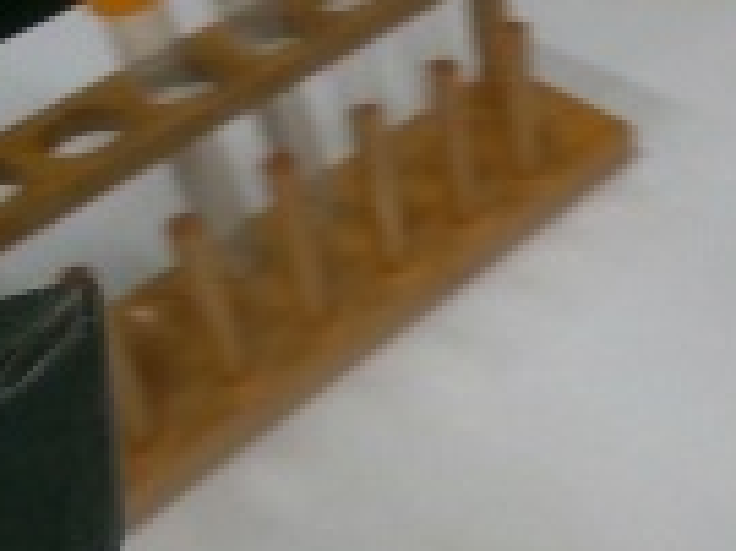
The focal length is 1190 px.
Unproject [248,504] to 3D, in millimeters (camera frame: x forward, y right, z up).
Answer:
(332, -31, -62)

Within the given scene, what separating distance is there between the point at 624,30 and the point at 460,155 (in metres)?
0.157

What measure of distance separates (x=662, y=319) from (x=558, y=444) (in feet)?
0.188

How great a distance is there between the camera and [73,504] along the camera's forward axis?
84mm

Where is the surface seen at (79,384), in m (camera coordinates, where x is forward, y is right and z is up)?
(0.085, -0.019, -0.007)

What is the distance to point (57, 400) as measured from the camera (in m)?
0.082

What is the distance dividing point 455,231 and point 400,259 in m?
0.022

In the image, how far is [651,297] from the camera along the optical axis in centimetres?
36.4

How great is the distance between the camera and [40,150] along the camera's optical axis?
0.327m

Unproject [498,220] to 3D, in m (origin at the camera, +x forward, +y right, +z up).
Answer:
(0.379, 0.043, 0.017)

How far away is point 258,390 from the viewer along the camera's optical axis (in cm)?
34.3

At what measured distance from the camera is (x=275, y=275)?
1.237 ft

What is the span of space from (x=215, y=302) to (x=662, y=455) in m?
0.127

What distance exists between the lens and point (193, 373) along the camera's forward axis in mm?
352

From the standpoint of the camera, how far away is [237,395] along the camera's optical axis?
0.343m

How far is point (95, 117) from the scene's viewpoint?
33.4cm
